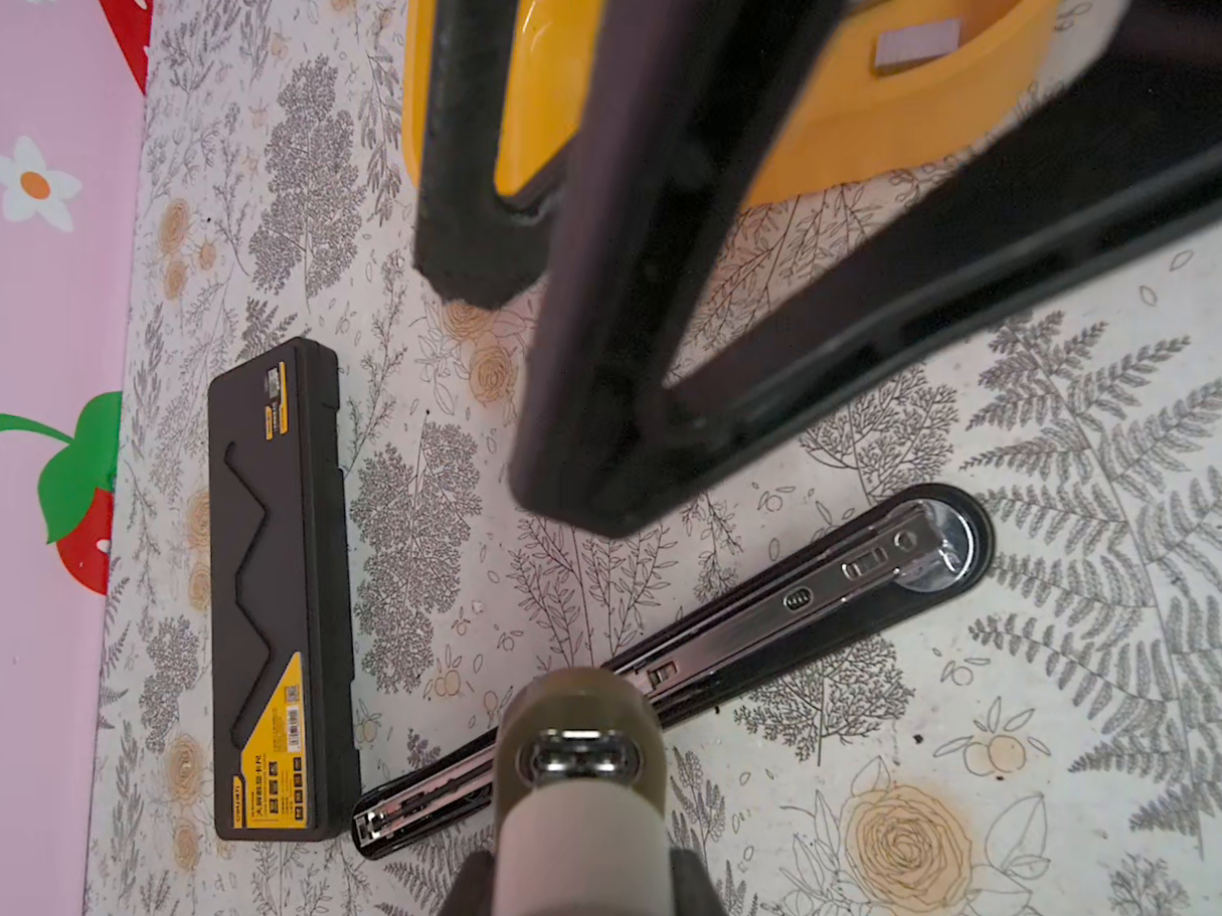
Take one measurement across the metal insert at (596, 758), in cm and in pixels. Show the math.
Real span ~ 1.8 cm
Endpoints: (519, 760), (643, 757)
Span in the image = sqrt((643 - 519)**2 + (760 - 757)**2) = 124 px
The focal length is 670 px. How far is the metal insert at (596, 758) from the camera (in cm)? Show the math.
Depth = focal length * real span / span in the image = 670 * 1.8 / 124 = 9.7 cm
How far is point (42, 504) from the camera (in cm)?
49.6
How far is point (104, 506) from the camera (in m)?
0.530
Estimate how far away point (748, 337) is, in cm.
6.2
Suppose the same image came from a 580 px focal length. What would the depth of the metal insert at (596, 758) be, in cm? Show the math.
Depth = focal length * real span / span in the image = 580 * 1.8 / 124 = 8.4 cm
